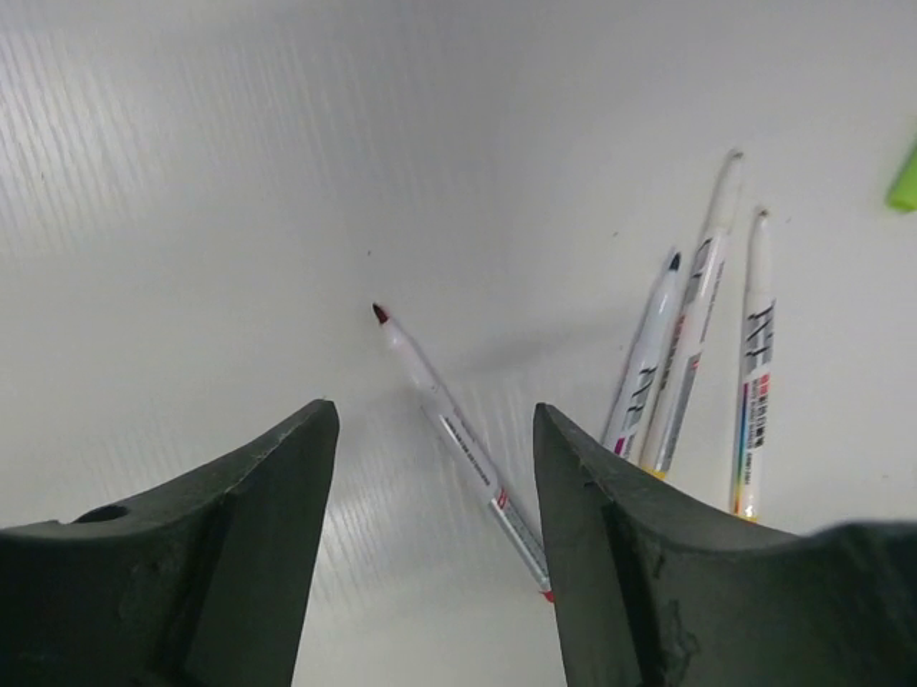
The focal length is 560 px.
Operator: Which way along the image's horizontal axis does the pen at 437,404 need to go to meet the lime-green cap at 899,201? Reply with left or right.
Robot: Right.
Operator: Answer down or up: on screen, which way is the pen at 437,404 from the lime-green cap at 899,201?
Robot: Down.
